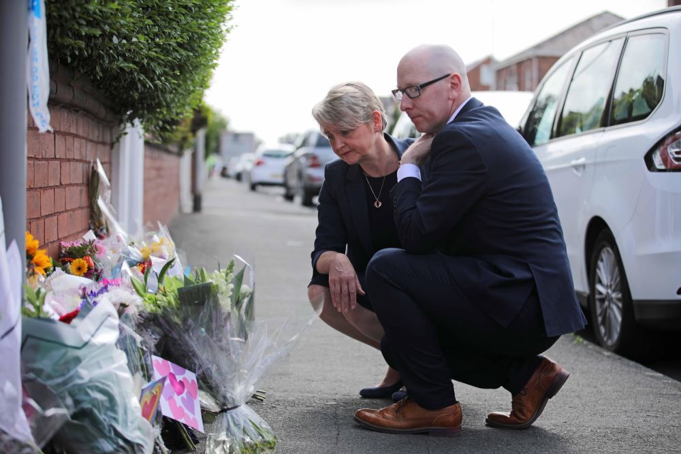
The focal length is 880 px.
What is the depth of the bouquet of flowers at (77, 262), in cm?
389.8
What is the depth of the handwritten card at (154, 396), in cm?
268.8
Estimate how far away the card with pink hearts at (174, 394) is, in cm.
300.2
